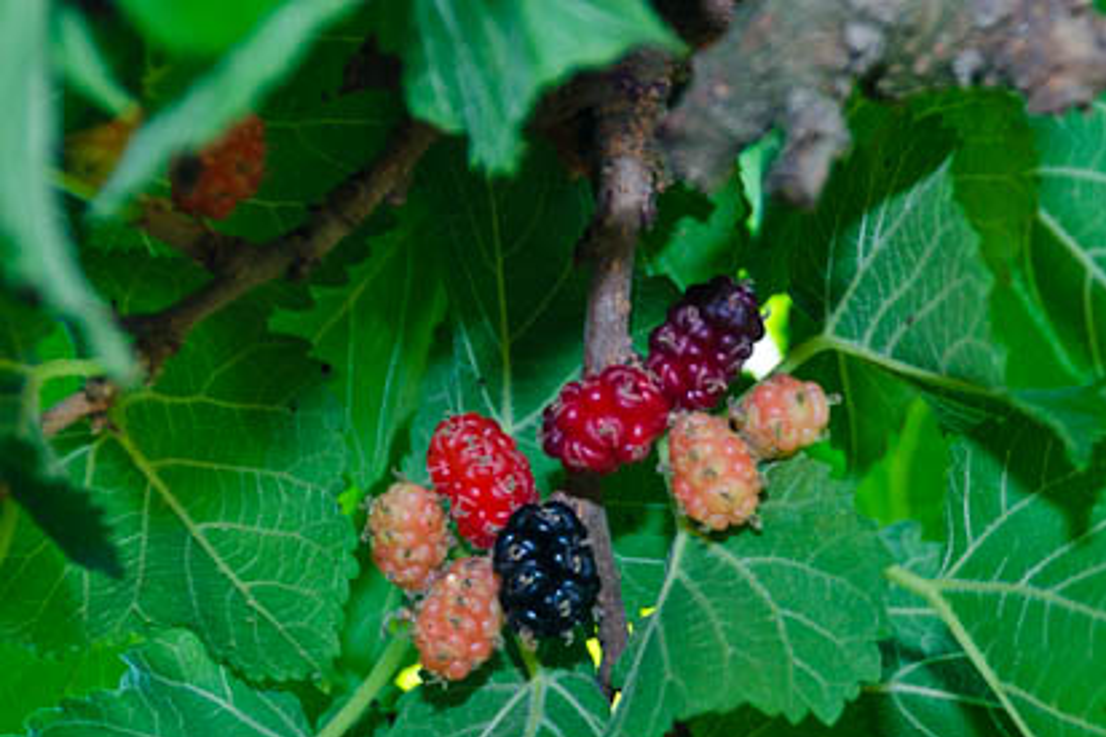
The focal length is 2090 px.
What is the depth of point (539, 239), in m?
0.340
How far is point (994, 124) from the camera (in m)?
0.343
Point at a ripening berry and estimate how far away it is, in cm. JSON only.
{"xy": [480, 475], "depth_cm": 32.0}
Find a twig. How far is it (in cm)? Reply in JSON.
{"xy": [617, 288], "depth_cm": 31.3}
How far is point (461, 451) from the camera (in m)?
0.321
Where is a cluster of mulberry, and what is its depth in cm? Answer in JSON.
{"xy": [598, 443], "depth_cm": 30.8}
